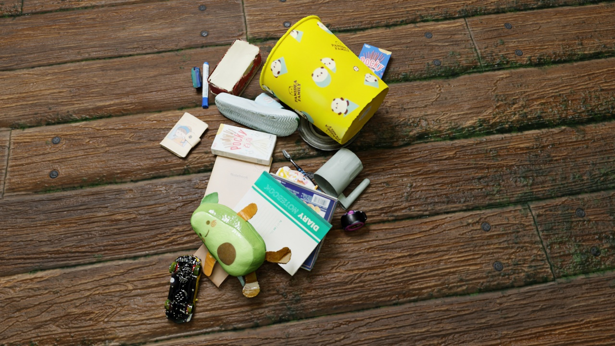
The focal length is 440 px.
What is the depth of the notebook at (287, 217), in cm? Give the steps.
Edge pixels: (244, 195), (312, 251)
True size ≈ 20.7 cm
Size in the image = √((312 − 244)² + (251 − 195)²) = 88 px
Depth = focal length × true size / size in the image = 440 × 20.7 / 88 = 103.5 cm
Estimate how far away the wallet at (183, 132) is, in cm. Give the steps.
Edge pixels: (198, 118), (171, 152)
True size ≈ 11.7 cm
Size in the image = √((198 − 171)² + (152 − 118)²) = 43 px
Depth = focal length × true size / size in the image = 440 × 11.7 / 43 = 119.7 cm
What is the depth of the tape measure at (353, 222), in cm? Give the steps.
Edge pixels: (340, 220), (366, 220)
True size ≈ 6.3 cm
Size in the image = 366 − 340 = 26 px
Depth = focal length × true size / size in the image = 440 × 6.3 / 26 = 106.6 cm
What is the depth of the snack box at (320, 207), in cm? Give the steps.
Edge pixels: (277, 175), (308, 271)
True size ≈ 24.2 cm
Size in the image = √((308 − 277)² + (271 − 175)²) = 101 px
Depth = focal length × true size / size in the image = 440 × 24.2 / 101 = 105.4 cm
